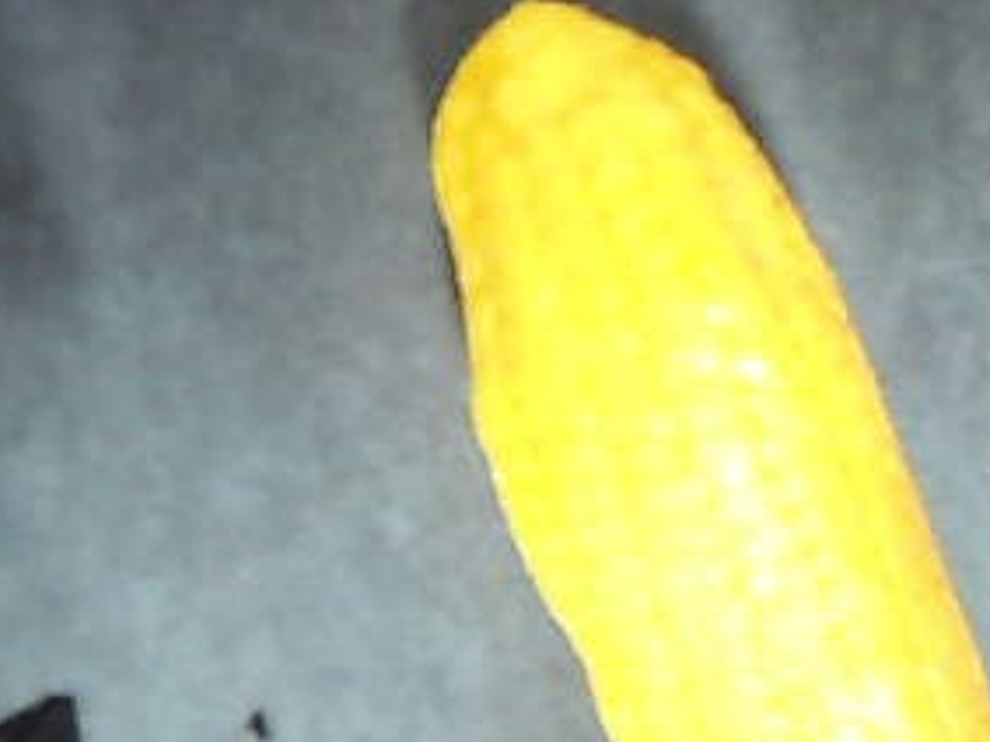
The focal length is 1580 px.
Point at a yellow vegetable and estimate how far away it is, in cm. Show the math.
Location: (708, 488)
Edges: (578, 647), (923, 510)
Span in pixels = sqrt((923 - 578)^2 + (647 - 510)^2) = 371 px
True span: about 4.1 cm
Distance from the camera = focal length * true span / span in pixels = 1580 * 4.1 / 371 = 17.5 cm
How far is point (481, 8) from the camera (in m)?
0.186
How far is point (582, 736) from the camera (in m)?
0.202
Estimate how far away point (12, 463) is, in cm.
18.2
